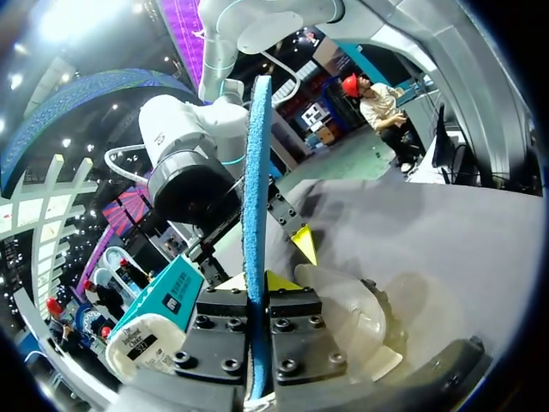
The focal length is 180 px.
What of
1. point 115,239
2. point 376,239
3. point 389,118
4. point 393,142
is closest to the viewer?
point 376,239

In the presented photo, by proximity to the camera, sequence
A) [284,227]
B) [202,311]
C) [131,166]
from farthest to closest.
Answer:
[131,166]
[284,227]
[202,311]

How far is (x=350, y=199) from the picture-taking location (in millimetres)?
383

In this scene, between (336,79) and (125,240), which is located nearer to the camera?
(336,79)

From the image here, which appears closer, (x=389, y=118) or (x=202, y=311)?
(x=202, y=311)

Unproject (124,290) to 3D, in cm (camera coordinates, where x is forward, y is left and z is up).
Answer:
(339.0, 388.4, -232.0)

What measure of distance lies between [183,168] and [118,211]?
615.5 centimetres

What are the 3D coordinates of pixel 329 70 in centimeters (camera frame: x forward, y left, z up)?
(365.2, -166.9, 359.1)

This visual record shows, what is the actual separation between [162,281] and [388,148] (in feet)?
9.36

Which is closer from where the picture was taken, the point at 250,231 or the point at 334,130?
the point at 250,231

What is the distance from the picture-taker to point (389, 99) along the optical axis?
47.85 inches

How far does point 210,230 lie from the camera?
0.20 meters

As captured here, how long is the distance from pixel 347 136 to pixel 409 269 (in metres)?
5.18

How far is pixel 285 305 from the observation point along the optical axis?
0.07 meters

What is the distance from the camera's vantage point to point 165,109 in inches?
8.98

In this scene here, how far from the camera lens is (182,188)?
14.1 centimetres

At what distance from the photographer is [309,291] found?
85 mm

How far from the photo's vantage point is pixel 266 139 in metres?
0.08

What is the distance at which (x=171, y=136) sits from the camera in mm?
198

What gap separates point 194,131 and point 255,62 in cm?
573.7

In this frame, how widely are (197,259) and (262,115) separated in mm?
174

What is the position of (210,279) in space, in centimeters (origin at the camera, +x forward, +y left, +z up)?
(18.2, 6.3, -8.2)

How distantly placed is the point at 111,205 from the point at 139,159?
5.806ft
